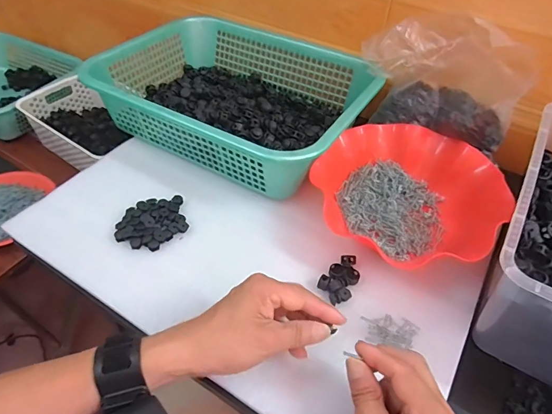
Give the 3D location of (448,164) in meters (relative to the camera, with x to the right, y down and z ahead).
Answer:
(0.225, -0.056, 0.537)

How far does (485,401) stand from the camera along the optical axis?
0.386 m

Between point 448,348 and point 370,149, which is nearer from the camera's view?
point 448,348

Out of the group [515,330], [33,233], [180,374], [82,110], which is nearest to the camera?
[180,374]

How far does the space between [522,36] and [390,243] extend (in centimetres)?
30.9

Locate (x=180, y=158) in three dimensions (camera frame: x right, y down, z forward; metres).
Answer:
(-0.142, -0.073, 0.593)

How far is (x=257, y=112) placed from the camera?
596mm

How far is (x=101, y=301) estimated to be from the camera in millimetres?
453

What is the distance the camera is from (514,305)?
34.8cm

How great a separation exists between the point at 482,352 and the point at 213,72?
0.600 m

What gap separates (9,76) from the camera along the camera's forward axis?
1.127 m

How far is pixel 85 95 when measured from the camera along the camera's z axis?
3.194ft

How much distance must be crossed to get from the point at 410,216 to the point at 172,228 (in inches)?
11.71

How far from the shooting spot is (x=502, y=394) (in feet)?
1.281

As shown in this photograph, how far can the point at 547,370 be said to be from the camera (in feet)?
1.275

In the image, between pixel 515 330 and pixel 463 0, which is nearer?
pixel 515 330

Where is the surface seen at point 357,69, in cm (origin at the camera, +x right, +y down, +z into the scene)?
(12.6, -21.4, 63.1)

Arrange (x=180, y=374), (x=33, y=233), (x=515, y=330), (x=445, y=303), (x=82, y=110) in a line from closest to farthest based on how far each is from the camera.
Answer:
(x=180, y=374)
(x=515, y=330)
(x=445, y=303)
(x=33, y=233)
(x=82, y=110)

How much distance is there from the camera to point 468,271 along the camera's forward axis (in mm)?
466

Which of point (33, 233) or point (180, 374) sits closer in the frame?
point (180, 374)

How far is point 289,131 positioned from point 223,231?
0.179m

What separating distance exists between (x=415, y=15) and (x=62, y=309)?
1171 mm

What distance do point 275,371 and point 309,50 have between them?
1.675 ft
